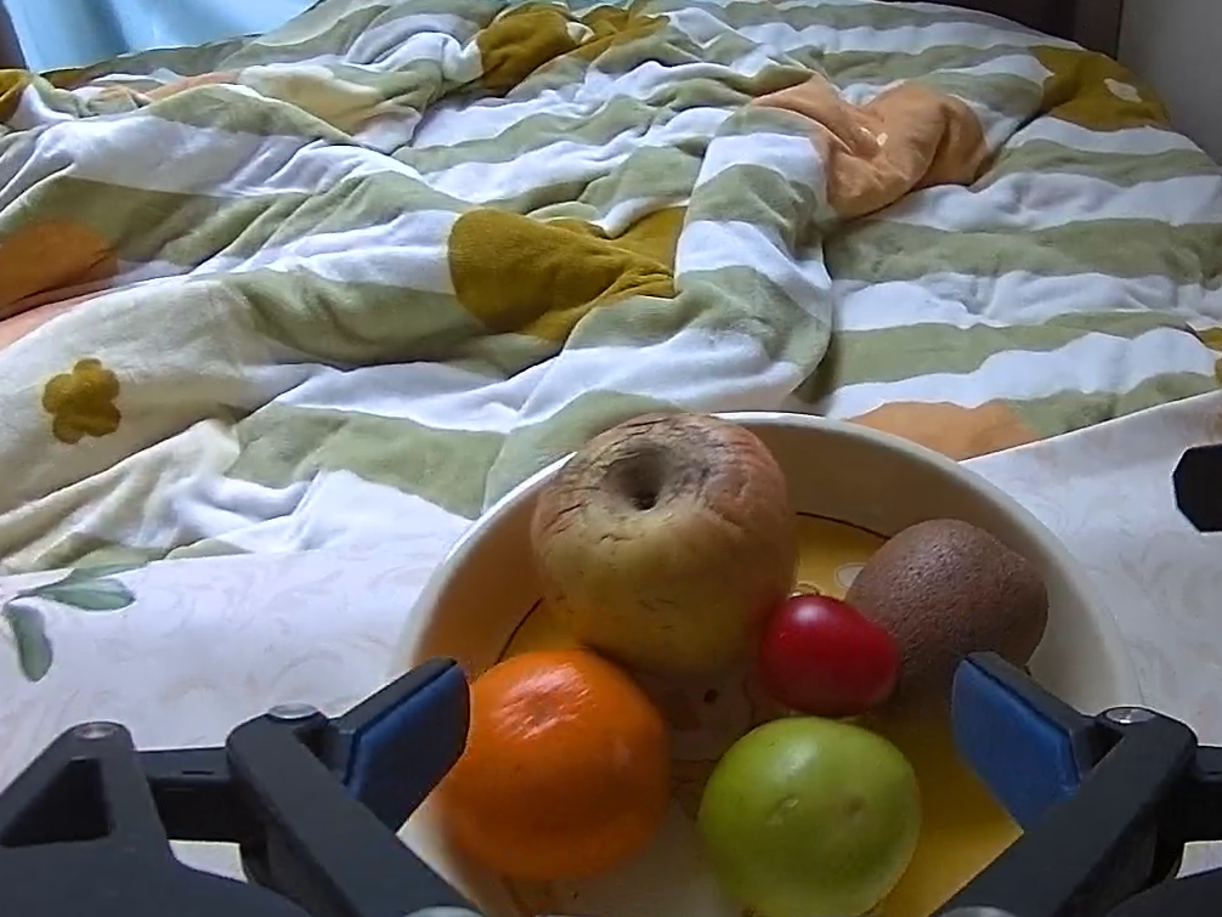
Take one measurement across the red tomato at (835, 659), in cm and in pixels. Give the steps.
True span ≈ 3.4 cm
Edges: (763, 642), (896, 675)
Apparent span = sqrt((896 - 763)^2 + (675 - 642)^2) = 137 px
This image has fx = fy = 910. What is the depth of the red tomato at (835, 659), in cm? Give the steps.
Distance from the camera = focal length * true span / apparent span = 910 * 3.4 / 137 = 22.6 cm
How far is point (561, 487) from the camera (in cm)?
23.4
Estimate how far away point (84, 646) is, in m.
0.25
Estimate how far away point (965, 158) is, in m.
0.80
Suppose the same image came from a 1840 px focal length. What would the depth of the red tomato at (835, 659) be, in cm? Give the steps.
Distance from the camera = focal length * true span / apparent span = 1840 * 3.4 / 137 = 45.7 cm
